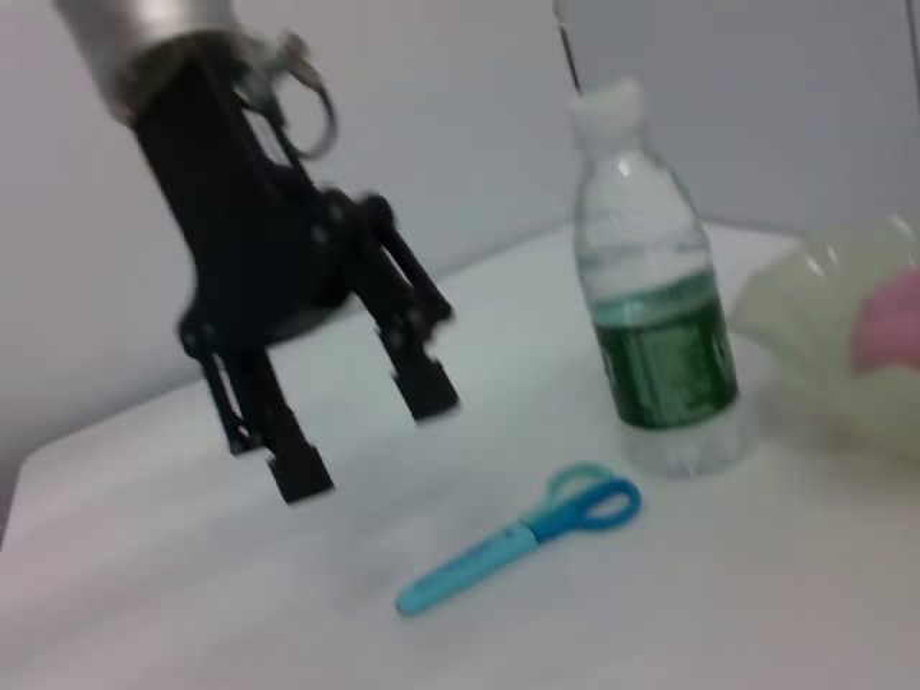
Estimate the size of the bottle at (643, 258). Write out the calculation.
Actual size ≈ 18.0 cm
Edge pixels: (598, 90), (701, 473)
Size in the image = √((701 − 598)² + (473 − 90)²) = 397 px
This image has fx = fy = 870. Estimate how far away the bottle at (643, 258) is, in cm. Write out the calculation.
Distance from the camera = focal length × actual size / size in the image = 870 × 18.0 / 397 = 39.4 cm
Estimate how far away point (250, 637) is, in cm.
40.3
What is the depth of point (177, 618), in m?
0.436
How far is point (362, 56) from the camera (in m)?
0.783
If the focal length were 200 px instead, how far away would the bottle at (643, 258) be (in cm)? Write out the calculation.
Distance from the camera = focal length × actual size / size in the image = 200 × 18.0 / 397 = 9.1 cm
